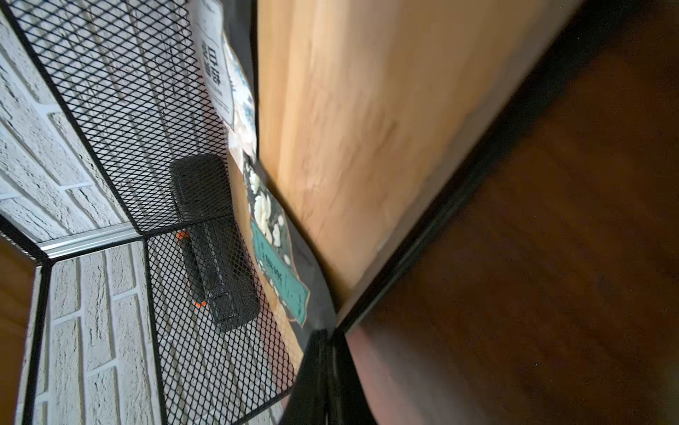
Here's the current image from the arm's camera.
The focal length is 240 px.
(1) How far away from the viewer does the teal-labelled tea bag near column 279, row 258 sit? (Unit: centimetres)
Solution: Approximately 11.7 cm.
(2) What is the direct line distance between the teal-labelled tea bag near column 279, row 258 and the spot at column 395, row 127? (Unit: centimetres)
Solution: Approximately 8.8 cm.
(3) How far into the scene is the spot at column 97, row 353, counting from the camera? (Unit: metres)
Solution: Approximately 0.449 m.
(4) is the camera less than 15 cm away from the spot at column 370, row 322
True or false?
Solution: True.
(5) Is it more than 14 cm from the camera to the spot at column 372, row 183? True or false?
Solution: False.
